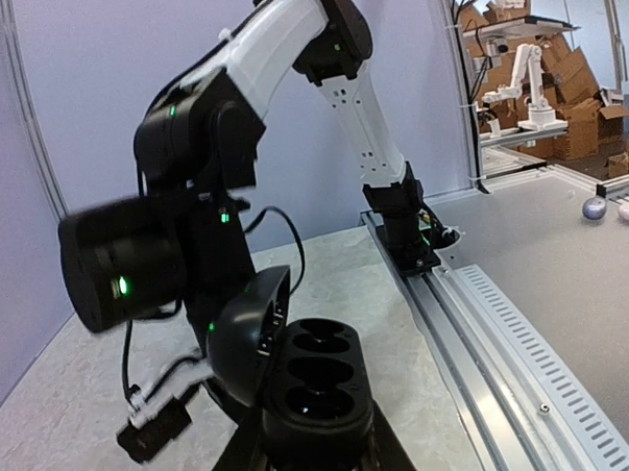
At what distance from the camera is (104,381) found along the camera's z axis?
44.6cm

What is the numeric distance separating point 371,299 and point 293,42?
0.36 m

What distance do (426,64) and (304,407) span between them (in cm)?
78.4

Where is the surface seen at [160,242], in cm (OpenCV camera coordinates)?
(-8.5, 0.4, 18.4)

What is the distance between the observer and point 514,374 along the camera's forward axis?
0.30 m

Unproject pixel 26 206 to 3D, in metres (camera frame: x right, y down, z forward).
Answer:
(-0.677, -0.066, 0.645)

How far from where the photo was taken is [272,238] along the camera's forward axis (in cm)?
81.7

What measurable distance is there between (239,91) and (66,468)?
0.46 m

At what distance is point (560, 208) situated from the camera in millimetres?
585

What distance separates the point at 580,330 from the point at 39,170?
1.11 metres

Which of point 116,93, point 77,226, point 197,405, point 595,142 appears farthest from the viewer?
point 595,142

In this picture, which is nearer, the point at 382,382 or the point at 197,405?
the point at 382,382

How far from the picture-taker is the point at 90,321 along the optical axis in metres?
0.16

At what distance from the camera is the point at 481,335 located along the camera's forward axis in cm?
37.3

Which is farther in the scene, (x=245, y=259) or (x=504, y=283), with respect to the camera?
(x=504, y=283)

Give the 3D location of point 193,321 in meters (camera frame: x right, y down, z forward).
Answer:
(-0.080, 0.057, 0.222)

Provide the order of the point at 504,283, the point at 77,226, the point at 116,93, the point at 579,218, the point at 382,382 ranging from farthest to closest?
the point at 116,93 → the point at 579,218 → the point at 504,283 → the point at 382,382 → the point at 77,226

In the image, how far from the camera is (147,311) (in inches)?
6.89

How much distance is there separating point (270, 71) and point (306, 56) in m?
0.14

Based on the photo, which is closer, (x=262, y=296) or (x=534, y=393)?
(x=262, y=296)

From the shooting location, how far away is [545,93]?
312.0 centimetres

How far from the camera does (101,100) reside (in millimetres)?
682

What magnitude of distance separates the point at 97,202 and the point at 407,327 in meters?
0.77
